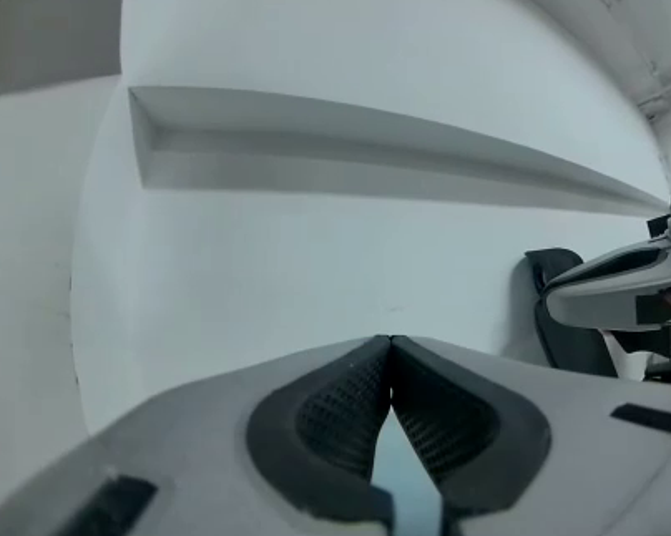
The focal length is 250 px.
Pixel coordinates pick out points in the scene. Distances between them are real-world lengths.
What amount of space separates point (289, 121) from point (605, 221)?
159.8 centimetres

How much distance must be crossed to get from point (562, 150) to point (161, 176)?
1214 millimetres

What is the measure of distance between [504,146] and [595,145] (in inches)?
27.53

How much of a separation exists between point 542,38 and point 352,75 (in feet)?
3.96

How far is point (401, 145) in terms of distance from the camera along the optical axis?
0.60m

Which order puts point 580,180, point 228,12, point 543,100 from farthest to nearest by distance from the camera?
1. point 580,180
2. point 543,100
3. point 228,12

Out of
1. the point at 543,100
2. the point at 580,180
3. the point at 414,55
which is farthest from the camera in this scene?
the point at 580,180

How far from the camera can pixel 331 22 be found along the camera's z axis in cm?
42.7

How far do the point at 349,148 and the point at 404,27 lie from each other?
1.292 feet

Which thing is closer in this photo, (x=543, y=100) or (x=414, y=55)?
(x=414, y=55)

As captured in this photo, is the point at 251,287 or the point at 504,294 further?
the point at 504,294

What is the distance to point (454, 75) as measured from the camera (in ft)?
1.62

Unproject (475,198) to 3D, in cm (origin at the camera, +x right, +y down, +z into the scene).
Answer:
(43.4, -20.7, 67.6)

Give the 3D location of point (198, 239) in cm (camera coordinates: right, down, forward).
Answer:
(-30.0, -5.2, 53.3)

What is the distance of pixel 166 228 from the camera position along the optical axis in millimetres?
518

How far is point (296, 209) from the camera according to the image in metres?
0.57

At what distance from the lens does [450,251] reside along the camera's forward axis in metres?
0.65

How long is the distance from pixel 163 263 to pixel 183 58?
0.42m

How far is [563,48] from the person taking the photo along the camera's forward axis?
674 mm

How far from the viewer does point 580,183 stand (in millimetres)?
793

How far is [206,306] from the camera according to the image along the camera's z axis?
535 mm

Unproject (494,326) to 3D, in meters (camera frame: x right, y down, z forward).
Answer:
(0.469, 0.198, 0.676)

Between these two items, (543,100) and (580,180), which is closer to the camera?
(543,100)
